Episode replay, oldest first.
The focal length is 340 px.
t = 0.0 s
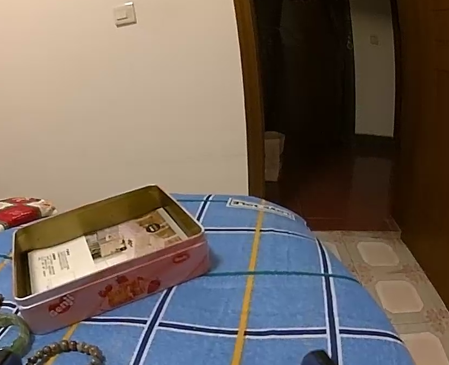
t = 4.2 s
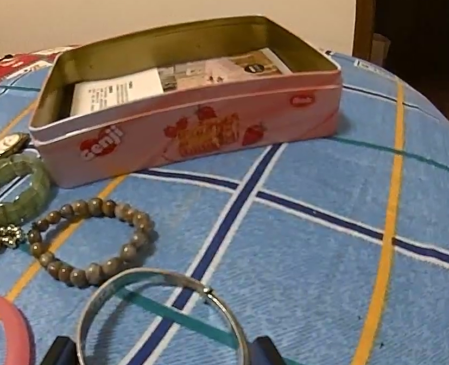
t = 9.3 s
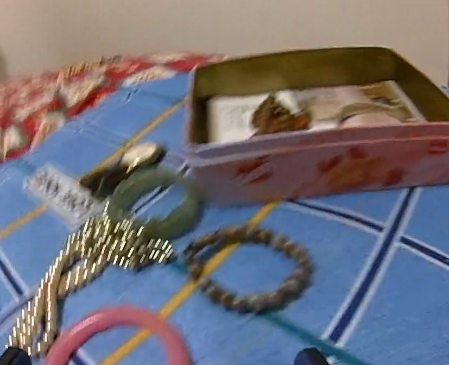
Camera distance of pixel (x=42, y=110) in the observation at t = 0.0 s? It's 1.384 m away.
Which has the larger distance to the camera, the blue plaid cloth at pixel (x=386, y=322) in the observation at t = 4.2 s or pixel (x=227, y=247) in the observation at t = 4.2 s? That's pixel (x=227, y=247) in the observation at t = 4.2 s.
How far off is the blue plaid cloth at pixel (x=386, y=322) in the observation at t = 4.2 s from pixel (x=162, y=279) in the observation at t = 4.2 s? About 0.103 m, straight-line.
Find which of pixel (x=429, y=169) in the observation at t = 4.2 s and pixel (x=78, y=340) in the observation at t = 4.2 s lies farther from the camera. Pixel (x=429, y=169) in the observation at t = 4.2 s is more distant.
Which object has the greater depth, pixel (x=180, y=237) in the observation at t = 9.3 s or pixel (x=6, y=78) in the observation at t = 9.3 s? Looks like pixel (x=6, y=78) in the observation at t = 9.3 s.
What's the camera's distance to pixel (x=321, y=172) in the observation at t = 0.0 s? I'd say 2.461 m.
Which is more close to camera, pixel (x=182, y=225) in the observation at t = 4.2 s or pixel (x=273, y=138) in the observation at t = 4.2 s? Pixel (x=182, y=225) in the observation at t = 4.2 s is nearer.
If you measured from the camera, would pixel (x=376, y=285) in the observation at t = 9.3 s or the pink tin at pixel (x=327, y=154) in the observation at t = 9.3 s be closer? It's pixel (x=376, y=285) in the observation at t = 9.3 s.
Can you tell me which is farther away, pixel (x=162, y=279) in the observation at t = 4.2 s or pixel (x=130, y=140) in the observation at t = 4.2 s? Pixel (x=130, y=140) in the observation at t = 4.2 s is further away.
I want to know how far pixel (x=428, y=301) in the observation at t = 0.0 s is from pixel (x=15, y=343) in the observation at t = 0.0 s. About 1.395 m apart.
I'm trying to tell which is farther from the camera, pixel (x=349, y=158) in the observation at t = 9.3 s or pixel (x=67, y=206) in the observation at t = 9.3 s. Pixel (x=67, y=206) in the observation at t = 9.3 s is more distant.
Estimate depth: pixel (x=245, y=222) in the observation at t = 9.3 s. It's roughly 0.208 m from the lens.
